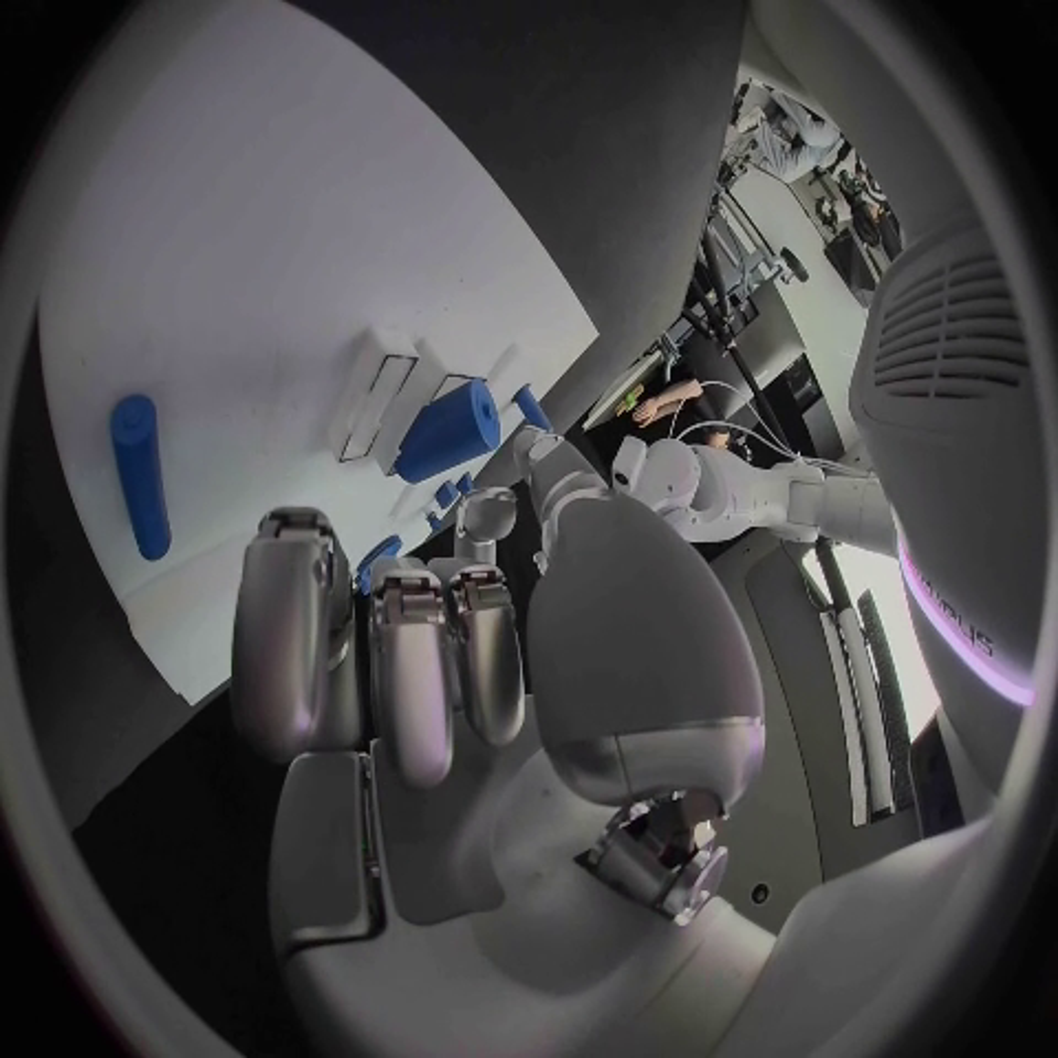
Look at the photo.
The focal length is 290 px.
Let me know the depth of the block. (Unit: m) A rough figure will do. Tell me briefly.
Depth: 0.14 m.

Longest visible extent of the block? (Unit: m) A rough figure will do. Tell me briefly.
Maybe 0.06 m.

